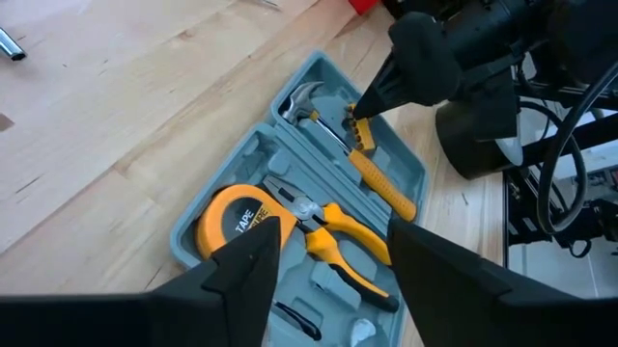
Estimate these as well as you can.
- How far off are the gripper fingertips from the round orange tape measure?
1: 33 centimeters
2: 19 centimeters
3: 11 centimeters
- 3
